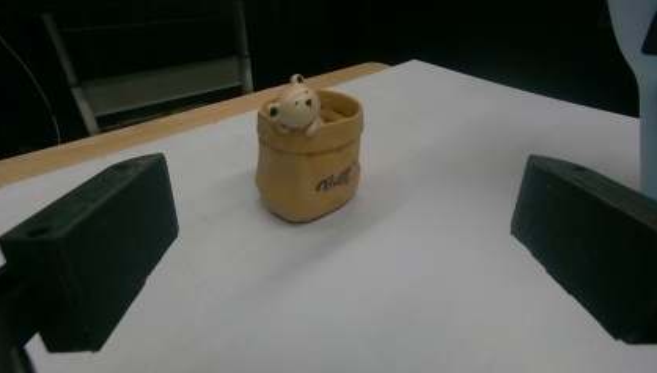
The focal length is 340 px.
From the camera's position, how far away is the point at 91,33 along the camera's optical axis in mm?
1330

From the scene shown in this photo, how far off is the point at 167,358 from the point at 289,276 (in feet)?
0.263

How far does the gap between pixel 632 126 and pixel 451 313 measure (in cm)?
39.8

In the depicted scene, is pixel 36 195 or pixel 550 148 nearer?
pixel 36 195

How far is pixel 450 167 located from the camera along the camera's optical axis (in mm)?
331

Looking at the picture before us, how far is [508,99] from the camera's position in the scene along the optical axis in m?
0.475

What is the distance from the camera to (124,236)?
0.213 ft

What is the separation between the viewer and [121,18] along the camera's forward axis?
137.4 centimetres

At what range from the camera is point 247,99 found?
506mm

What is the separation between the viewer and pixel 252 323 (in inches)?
7.53

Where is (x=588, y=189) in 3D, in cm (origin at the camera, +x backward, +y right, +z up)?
(-6.9, 5.3, -0.1)

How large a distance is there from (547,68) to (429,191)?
1.013 meters

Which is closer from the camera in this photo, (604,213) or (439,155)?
(604,213)

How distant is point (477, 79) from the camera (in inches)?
21.37

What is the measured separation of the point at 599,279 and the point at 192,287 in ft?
0.668

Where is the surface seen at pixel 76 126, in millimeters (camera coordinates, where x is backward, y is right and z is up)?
(-1407, -1050, 249)

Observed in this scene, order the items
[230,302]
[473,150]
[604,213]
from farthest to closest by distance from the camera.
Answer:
[473,150] > [230,302] > [604,213]
